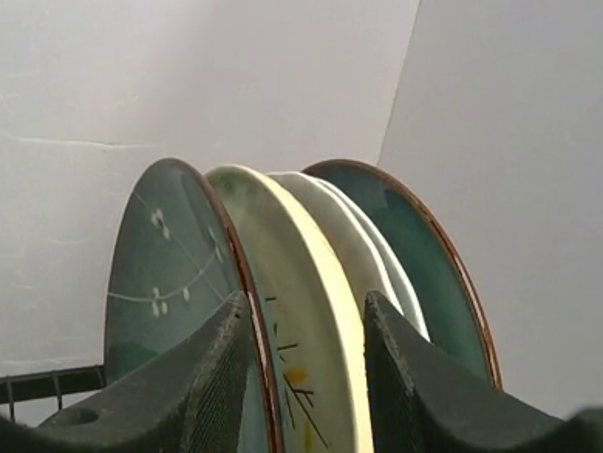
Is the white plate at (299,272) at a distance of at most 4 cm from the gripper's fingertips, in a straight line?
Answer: No.
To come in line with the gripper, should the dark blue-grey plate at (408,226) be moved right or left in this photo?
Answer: left
